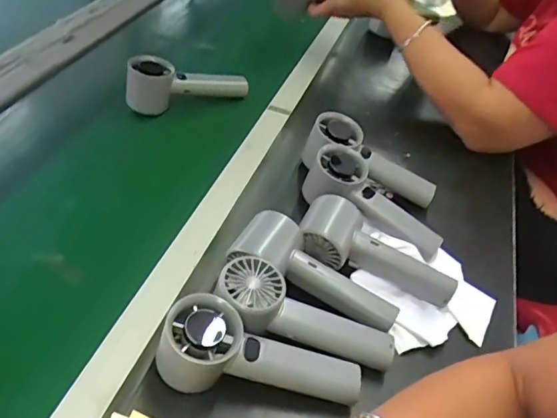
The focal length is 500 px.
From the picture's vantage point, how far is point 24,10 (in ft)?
4.125

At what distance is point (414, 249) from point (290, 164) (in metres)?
0.196

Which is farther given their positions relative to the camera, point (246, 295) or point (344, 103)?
point (344, 103)

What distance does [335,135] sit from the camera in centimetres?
56.2

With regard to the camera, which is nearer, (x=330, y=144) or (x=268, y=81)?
(x=330, y=144)

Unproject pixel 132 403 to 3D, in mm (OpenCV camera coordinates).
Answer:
(-108, 145, 374)

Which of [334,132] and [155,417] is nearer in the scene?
[155,417]

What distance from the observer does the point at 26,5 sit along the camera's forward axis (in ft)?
4.091

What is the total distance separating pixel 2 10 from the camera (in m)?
1.265

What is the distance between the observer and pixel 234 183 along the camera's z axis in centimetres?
54.6

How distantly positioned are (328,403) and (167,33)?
1114mm

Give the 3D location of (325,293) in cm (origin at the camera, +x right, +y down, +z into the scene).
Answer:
(4.2, 7.5, 44.8)

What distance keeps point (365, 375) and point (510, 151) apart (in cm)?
43.9

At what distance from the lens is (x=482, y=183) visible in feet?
2.422

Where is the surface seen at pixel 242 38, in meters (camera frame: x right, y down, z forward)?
(-0.076, -0.365, 1.072)

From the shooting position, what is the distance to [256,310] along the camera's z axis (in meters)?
0.386

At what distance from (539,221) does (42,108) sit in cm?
72.5

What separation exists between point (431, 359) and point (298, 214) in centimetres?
20.0

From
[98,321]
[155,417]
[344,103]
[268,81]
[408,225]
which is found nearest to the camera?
[155,417]

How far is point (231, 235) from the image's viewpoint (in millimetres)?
518

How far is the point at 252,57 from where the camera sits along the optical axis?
1.085m

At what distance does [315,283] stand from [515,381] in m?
0.177

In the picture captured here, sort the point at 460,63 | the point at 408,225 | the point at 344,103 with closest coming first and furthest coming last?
1. the point at 408,225
2. the point at 460,63
3. the point at 344,103
